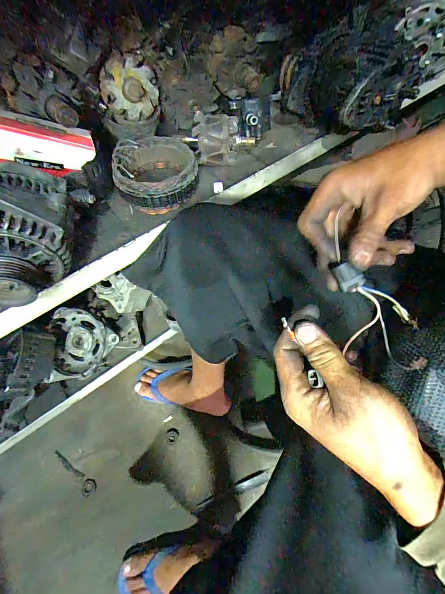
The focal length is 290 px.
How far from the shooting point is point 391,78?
1.349ft

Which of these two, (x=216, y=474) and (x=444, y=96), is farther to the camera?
(x=444, y=96)

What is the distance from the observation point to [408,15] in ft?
1.669

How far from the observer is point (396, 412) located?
19.6cm

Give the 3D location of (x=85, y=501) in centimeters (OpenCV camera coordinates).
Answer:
(-32.5, 48.1, 68.3)

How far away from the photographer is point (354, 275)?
0.879 ft

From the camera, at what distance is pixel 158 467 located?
2.231 feet

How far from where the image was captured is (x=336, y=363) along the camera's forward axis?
217 mm

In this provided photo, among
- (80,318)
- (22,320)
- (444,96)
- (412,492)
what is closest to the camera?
(412,492)

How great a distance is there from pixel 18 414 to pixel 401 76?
896 mm

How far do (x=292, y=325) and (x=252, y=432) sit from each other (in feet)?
1.766

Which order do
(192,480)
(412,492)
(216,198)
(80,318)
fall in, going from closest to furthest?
(412,492) → (216,198) → (80,318) → (192,480)

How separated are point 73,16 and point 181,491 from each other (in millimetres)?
874

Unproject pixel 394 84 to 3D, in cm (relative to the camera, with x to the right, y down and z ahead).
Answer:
(25.5, -31.7, 41.9)

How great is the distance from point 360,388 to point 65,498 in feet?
2.558

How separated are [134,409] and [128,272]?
1.472 feet

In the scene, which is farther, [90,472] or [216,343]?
[90,472]

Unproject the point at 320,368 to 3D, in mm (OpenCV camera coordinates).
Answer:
(74, 53, 222)

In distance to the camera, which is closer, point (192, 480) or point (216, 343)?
point (216, 343)

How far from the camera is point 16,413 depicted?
57.4cm

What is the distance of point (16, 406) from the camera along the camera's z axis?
56.3 centimetres

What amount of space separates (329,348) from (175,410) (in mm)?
605

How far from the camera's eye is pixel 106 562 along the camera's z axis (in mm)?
615
